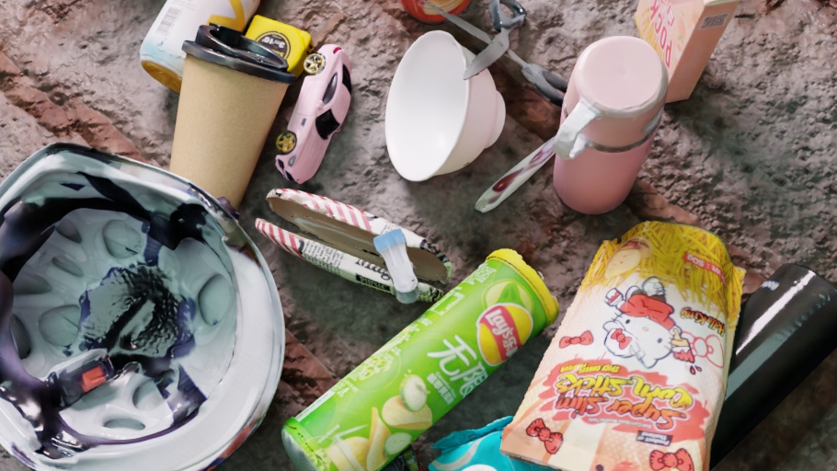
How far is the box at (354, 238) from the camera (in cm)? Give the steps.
Opposite edges: (266, 201), (452, 275)
Physical size across the view ≈ 16.0 cm
Apparent size = √((452 - 266)² + (275 - 201)²) = 200 px
Focal length ≈ 840 px
Distance = focal length × physical size / apparent size = 840 × 16.0 / 200 = 67.2 cm
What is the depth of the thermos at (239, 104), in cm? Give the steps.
Opposite edges: (249, 38), (187, 179)
Physical size across the view ≈ 12.6 cm
Apparent size = √((249 - 187)² + (179 - 38)²) = 154 px
Distance = focal length × physical size / apparent size = 840 × 12.6 / 154 = 68.7 cm
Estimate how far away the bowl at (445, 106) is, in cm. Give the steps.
Opposite edges: (441, 30), (441, 175)
Physical size across the view ≈ 11.7 cm
Apparent size = 175 - 30 = 145 px
Distance = focal length × physical size / apparent size = 840 × 11.7 / 145 = 67.8 cm
